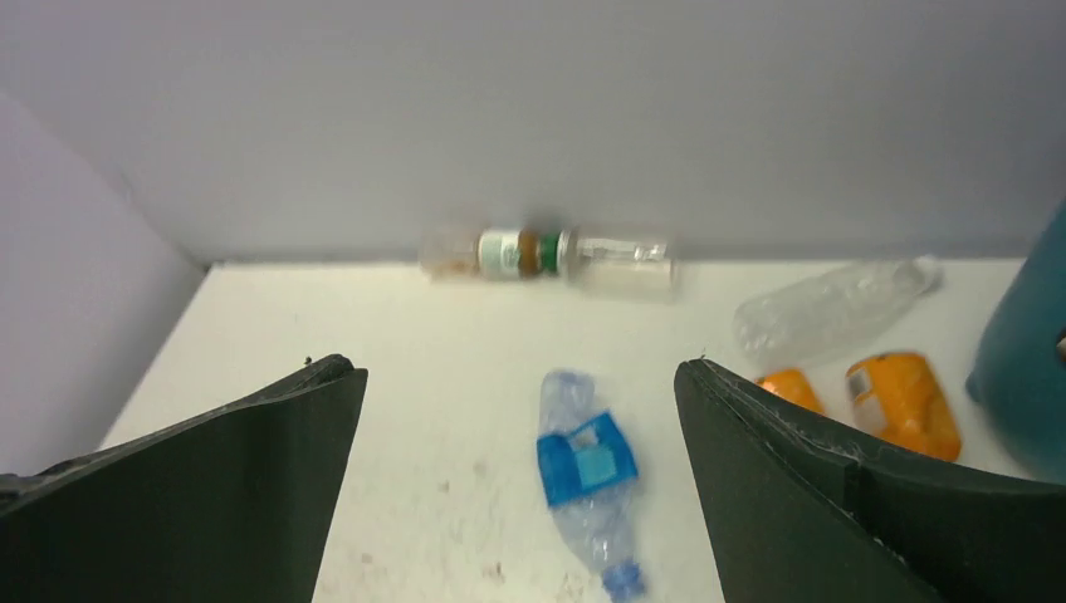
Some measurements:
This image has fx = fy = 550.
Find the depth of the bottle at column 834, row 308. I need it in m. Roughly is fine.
About 0.50 m.

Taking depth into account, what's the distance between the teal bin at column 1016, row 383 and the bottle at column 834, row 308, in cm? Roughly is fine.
About 14 cm.

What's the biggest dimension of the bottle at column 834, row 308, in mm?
About 208 mm.

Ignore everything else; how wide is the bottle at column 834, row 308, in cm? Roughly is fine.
About 7 cm.

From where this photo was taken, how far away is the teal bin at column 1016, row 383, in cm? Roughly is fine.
About 39 cm.

